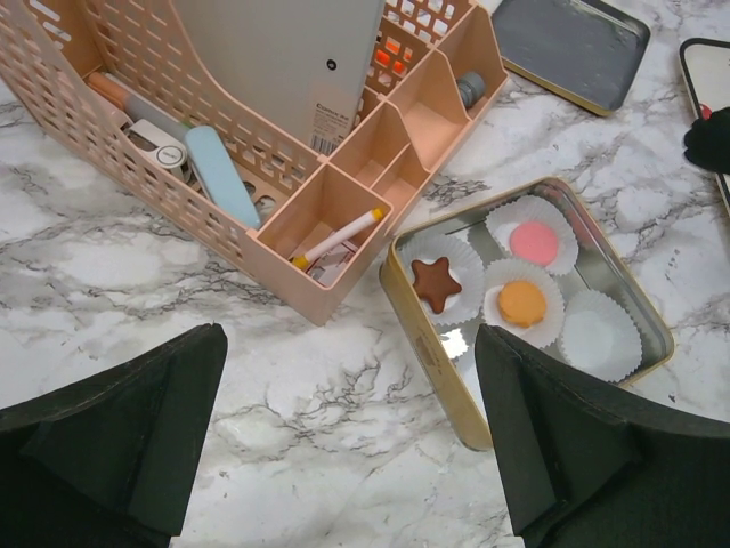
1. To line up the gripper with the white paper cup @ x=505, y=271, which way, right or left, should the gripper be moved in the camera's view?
Right
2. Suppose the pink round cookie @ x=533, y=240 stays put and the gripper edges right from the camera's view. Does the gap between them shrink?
Yes
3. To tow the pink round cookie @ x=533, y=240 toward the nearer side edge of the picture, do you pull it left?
No
